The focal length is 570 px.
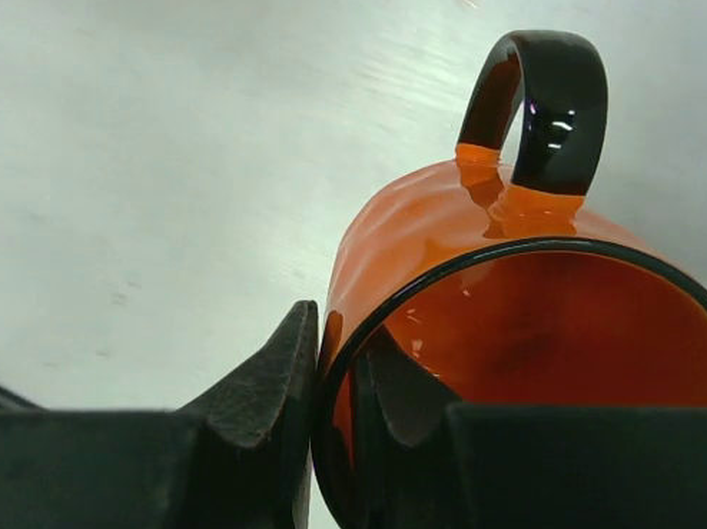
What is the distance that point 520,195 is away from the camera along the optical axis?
0.352 ft

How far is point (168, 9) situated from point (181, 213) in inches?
4.89

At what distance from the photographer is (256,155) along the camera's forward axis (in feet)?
1.092

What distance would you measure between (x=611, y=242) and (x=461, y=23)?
0.736ft

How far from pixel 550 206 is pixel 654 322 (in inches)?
1.86

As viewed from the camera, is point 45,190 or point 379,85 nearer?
point 379,85

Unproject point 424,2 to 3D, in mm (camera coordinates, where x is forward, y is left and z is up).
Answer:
(292, -37, 138)

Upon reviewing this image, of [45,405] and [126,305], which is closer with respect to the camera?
[126,305]

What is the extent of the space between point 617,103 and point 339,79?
145 mm

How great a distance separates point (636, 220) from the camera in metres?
0.284

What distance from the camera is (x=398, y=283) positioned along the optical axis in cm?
10.3

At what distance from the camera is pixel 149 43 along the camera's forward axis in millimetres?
339

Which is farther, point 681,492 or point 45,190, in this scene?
point 45,190

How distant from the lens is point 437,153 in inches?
11.99

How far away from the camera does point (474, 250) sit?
99 mm

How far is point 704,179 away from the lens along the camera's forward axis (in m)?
0.272

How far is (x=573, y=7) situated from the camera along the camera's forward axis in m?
0.274

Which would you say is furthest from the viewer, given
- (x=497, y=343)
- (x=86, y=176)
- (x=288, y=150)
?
(x=86, y=176)

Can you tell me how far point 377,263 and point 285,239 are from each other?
22.6 centimetres

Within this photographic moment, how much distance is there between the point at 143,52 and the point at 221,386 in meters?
0.314

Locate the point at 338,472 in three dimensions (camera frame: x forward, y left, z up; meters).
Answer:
(0.117, 0.003, -0.043)

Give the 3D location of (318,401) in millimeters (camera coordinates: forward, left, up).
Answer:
(107, 7, -26)

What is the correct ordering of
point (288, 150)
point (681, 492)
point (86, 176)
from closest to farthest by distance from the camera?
point (681, 492) < point (288, 150) < point (86, 176)
